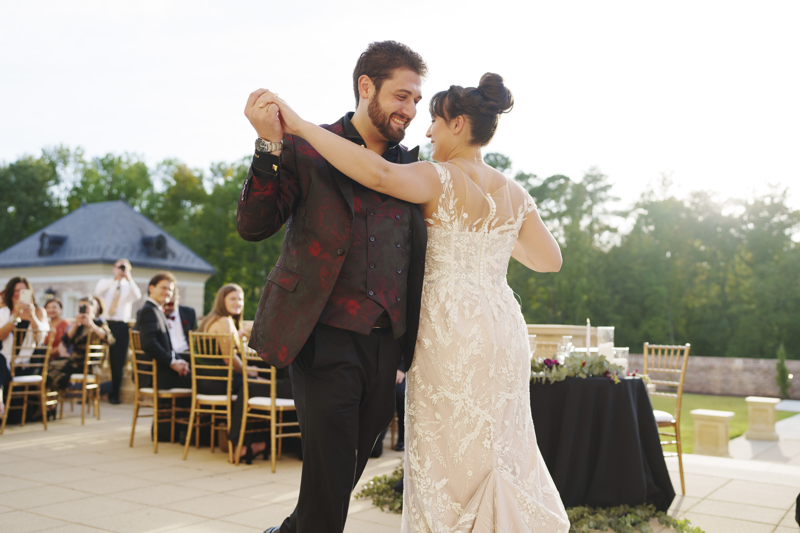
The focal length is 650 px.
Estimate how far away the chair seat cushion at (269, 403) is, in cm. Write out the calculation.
Edge pixels: (247, 402), (294, 405)
Real size: about 39.3 cm
Apparent size = sqrt((294 - 247)^2 + (405 - 402)^2) = 47 px
Depth = focal length * real size / apparent size = 650 * 39.3 / 47 = 543.5 cm
